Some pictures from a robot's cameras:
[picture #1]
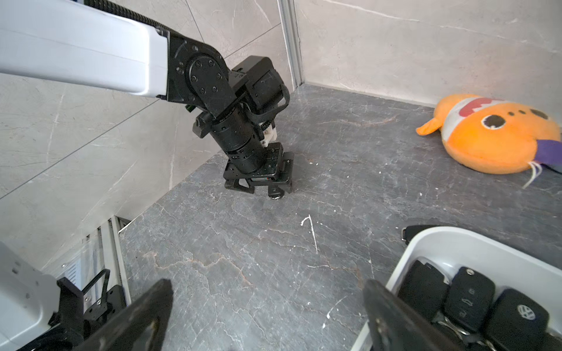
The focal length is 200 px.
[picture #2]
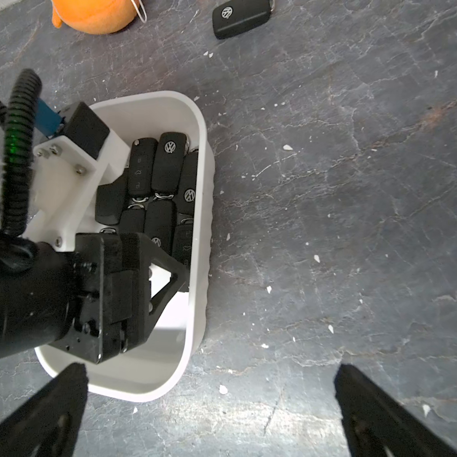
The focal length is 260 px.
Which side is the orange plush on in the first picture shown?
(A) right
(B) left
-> A
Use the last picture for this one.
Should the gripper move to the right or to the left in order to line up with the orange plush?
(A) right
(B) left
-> B
